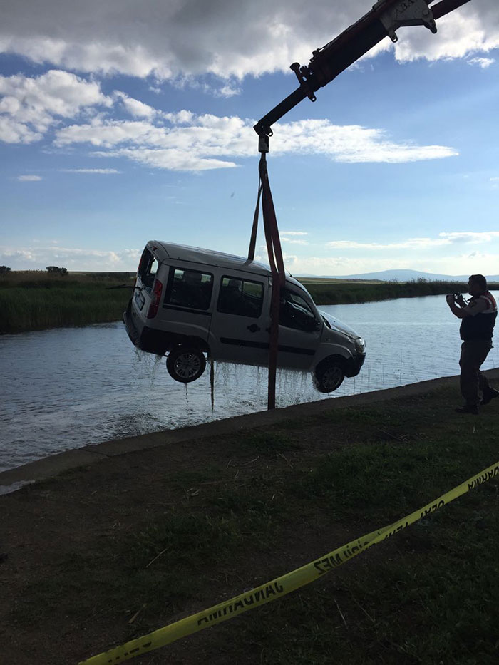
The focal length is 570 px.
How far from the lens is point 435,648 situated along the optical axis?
120 inches

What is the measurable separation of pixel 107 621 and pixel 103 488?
2.34 metres

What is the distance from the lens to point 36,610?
3.51 meters

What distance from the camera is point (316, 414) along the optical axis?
356 inches

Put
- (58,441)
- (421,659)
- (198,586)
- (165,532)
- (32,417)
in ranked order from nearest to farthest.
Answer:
(421,659) < (198,586) < (165,532) < (58,441) < (32,417)

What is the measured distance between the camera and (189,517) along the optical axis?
4.70 meters

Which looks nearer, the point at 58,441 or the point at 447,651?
the point at 447,651

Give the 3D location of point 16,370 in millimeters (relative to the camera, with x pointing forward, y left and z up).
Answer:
(16094, 6593, -1090)

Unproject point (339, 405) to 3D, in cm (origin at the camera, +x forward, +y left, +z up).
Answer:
(986, -156, -126)

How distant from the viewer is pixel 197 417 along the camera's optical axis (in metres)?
11.1

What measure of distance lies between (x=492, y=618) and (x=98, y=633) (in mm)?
2275

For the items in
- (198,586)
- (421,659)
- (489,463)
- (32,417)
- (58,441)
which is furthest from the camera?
(32,417)

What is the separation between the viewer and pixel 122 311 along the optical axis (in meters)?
31.9

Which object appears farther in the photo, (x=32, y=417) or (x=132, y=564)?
(x=32, y=417)

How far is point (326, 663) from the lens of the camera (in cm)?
297

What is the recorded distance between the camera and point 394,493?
5262 millimetres

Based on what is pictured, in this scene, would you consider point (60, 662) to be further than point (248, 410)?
No

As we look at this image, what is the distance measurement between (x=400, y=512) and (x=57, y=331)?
77.5 feet

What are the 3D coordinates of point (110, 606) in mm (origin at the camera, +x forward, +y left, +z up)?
(3549, 866, -1714)

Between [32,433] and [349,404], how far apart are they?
553 centimetres

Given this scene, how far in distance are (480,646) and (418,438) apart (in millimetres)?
4657

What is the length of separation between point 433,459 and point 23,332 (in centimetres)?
2305

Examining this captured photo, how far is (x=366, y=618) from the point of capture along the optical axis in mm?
3361
